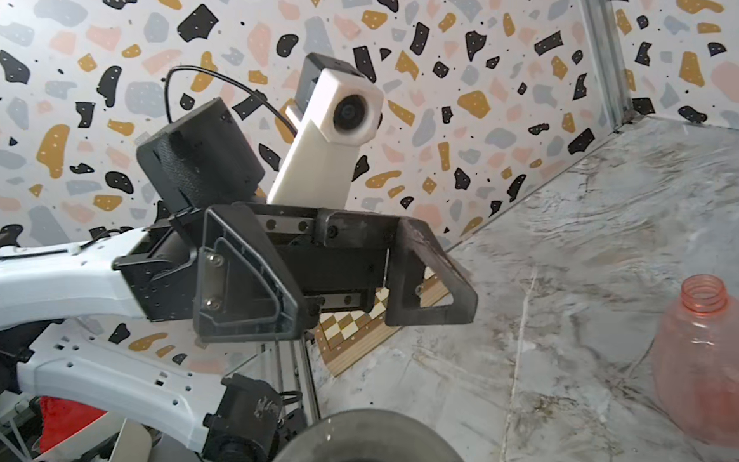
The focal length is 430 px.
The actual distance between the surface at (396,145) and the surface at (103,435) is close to 27 inches.
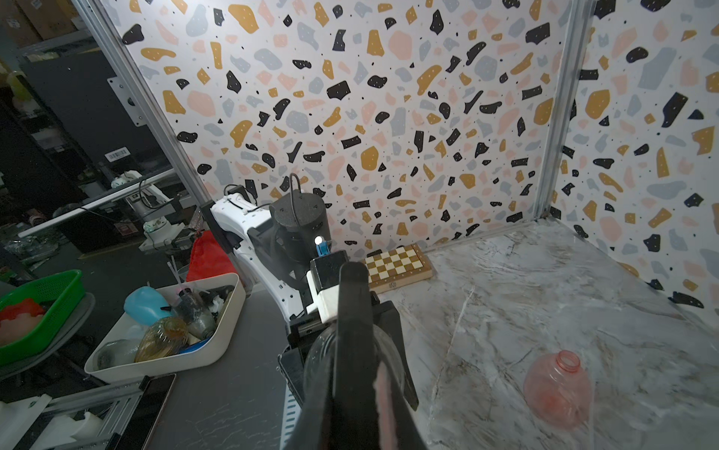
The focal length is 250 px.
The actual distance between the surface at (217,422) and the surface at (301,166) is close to 23 inches.
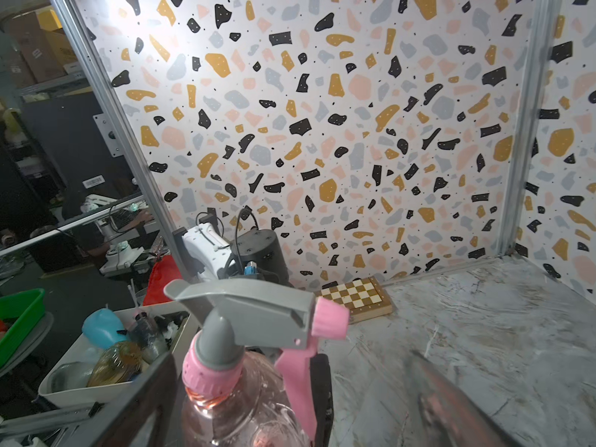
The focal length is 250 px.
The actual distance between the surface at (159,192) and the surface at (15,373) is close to 44 inches.
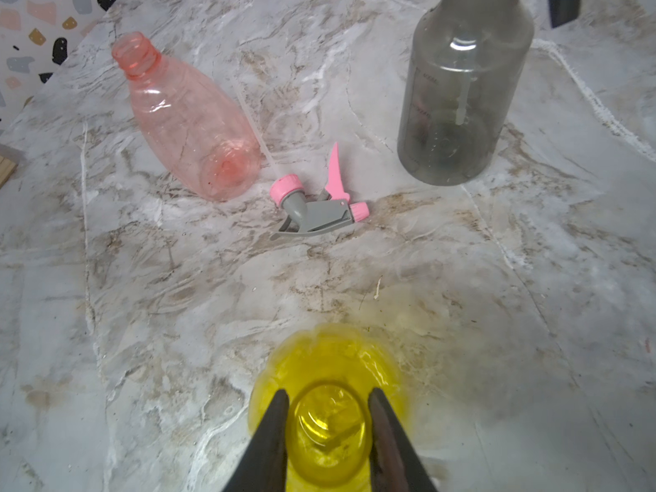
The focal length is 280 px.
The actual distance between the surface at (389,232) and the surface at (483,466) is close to 6 inches.
